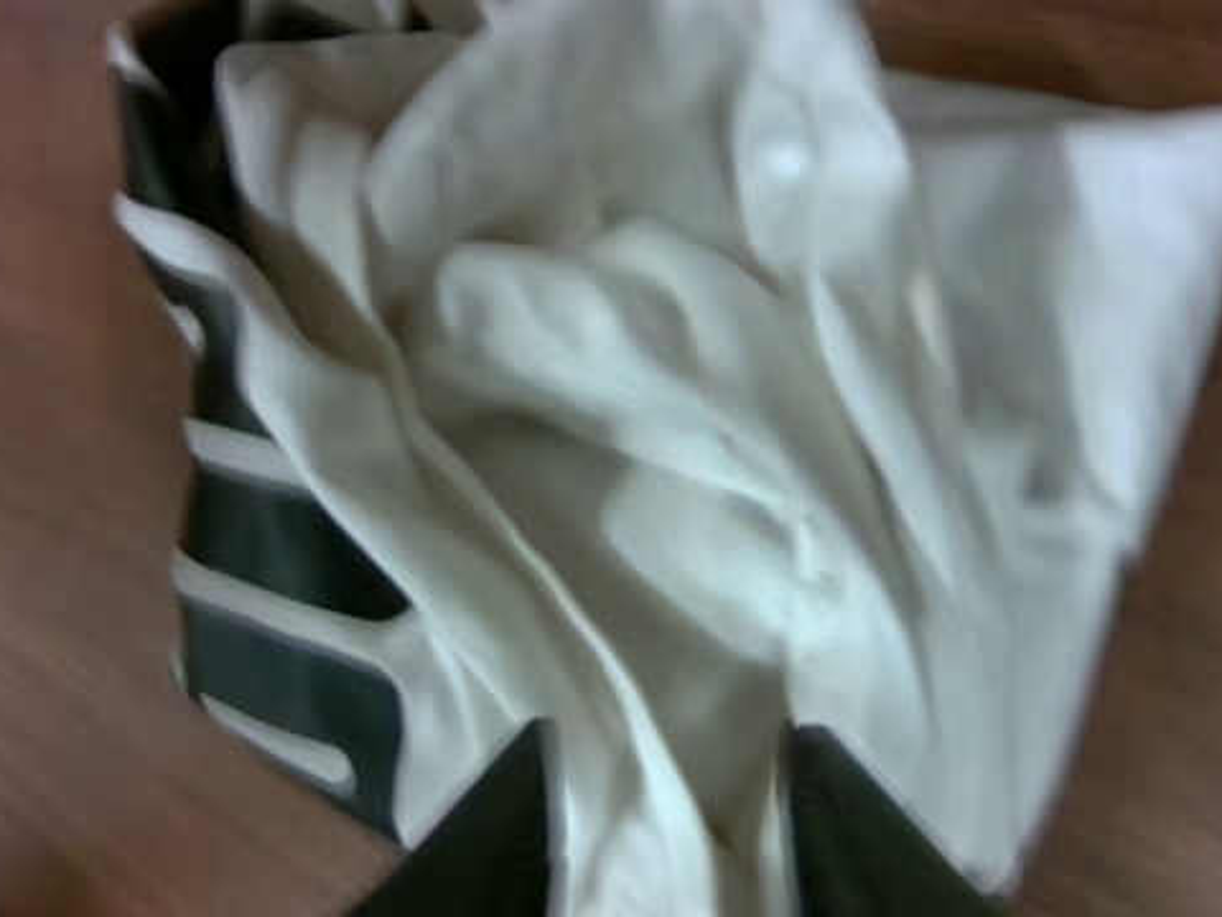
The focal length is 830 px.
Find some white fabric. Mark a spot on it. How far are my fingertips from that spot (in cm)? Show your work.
Where the fingertips would meet: at (688, 759), depth ≈ 9.5 cm
White fabric: at (729, 322), depth ≈ 13.9 cm
Ahead = object depth - fingertip depth = 13.9 - 9.5 = 4.4 cm
Right of the fingertips ≈ 0.7 cm
Down from the fingertips ≈ -5.7 cm
Straight-line distance = √(ahead² + right² + down²) = √(4.4² + 0.7² + (-5.7)²) = 7.2 cm
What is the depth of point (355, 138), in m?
0.14
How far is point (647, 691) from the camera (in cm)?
14.3
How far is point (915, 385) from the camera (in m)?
0.14
